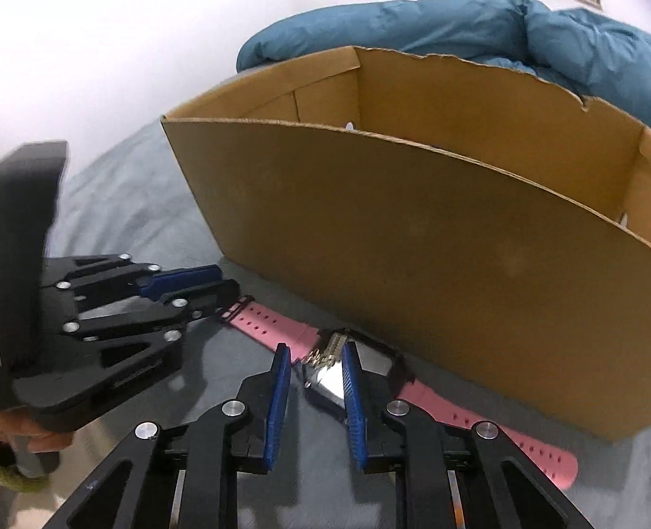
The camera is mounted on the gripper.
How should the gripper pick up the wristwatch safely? Grip it gently by the strap or the sides of the case, without pressing on its face.
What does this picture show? Black grippers with blue pads are near a wristwatch lying beside an open cardboard box on a grey fabric surface.
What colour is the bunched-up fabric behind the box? Blue
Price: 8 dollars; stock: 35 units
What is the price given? 8 dollars
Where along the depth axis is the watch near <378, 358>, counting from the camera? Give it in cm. Approximately 12.8 centimetres
